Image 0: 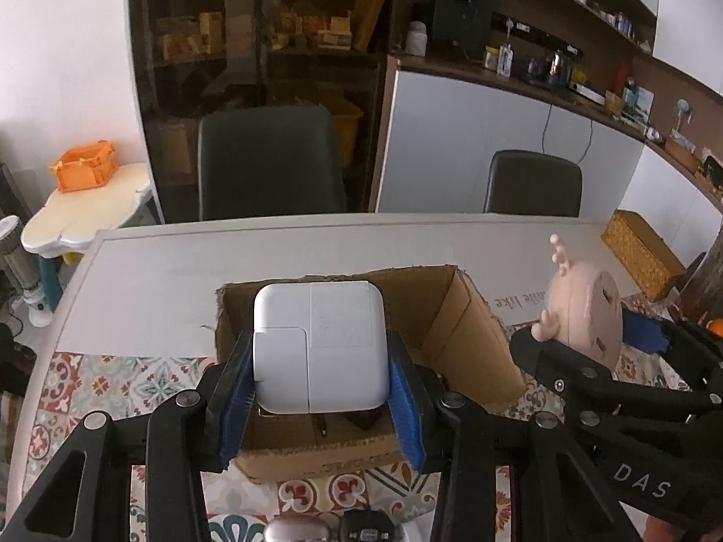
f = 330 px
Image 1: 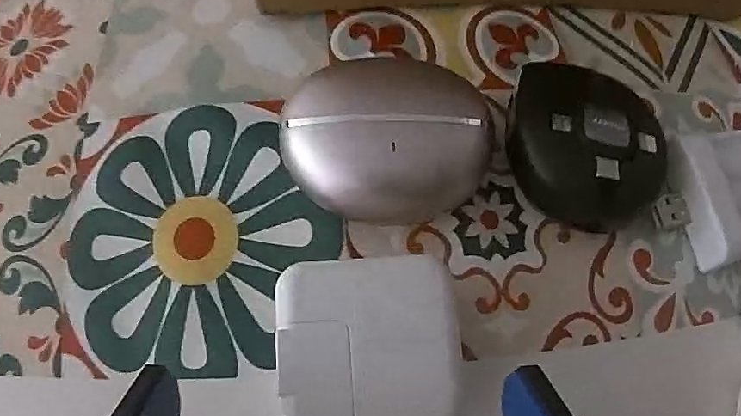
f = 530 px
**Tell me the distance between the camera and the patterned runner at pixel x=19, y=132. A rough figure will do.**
The patterned runner at pixel x=19, y=132 sits about 18 centimetres away.

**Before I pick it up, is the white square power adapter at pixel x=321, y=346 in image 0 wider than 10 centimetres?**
No

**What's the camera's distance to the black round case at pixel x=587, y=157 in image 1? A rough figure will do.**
The black round case at pixel x=587, y=157 in image 1 sits about 14 centimetres away.

